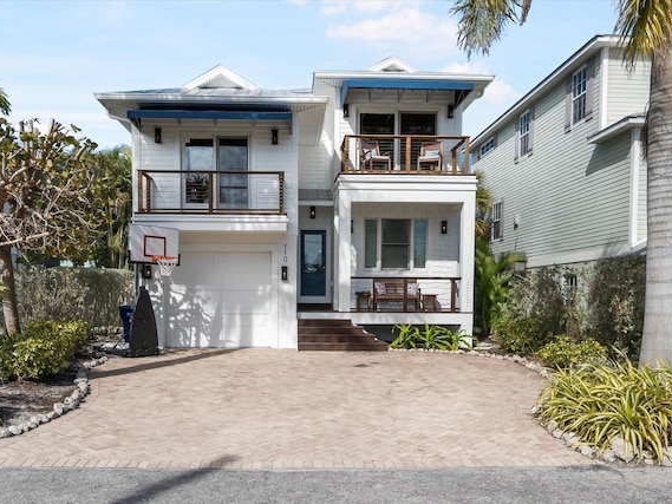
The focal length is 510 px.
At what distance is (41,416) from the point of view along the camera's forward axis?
6323 mm

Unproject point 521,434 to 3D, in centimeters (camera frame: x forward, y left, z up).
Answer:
(612, -219, -216)

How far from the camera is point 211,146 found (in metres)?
13.4

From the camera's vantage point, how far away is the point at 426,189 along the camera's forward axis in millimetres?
13250

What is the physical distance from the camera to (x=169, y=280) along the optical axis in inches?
507

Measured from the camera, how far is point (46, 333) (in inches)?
359

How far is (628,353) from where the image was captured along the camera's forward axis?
1072 cm

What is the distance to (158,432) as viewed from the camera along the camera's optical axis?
6096 millimetres

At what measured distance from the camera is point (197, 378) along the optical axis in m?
9.23

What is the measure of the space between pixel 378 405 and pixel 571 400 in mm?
2578

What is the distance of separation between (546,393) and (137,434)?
18.1 feet

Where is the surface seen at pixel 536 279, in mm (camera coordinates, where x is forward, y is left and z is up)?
(13084, -5062, -685)

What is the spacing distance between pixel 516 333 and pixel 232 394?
7.21 m

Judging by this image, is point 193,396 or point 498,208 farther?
point 498,208

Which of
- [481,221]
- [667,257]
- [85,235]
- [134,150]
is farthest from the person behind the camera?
[481,221]

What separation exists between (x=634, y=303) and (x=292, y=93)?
29.5ft

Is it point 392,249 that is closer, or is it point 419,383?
point 419,383

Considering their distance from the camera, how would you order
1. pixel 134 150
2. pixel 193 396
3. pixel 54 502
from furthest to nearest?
pixel 134 150 > pixel 193 396 > pixel 54 502

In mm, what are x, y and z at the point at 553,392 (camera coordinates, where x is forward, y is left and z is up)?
(6677, -2794, -1808)

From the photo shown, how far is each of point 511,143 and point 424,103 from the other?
21.6 feet

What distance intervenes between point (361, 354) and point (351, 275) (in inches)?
121

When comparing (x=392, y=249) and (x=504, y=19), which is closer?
(x=504, y=19)

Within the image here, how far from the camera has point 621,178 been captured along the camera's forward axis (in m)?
13.5
